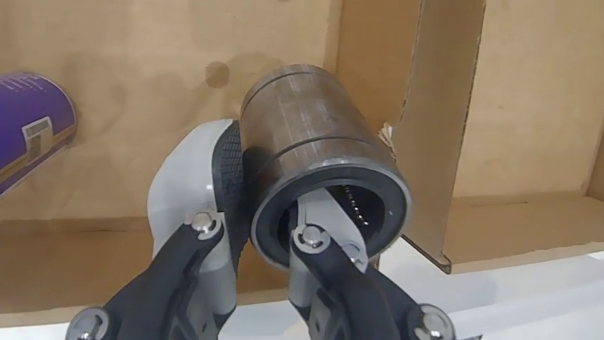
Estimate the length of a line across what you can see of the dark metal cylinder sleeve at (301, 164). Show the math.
Actual size ≈ 5.3 cm
Opposite edges: (244, 169), (395, 158)
Size in pixels = √((395 − 244)² + (169 − 158)²) = 151 px
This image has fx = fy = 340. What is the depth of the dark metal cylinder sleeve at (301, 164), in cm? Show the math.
Distance from the camera = focal length × actual size ÷ size in pixels = 340 × 5.3 ÷ 151 = 11.9 cm
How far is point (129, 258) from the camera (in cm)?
17.0
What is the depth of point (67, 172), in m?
0.181
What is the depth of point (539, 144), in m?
0.248
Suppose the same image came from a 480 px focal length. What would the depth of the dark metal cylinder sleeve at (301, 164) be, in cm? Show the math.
Distance from the camera = focal length × actual size ÷ size in pixels = 480 × 5.3 ÷ 151 = 16.8 cm
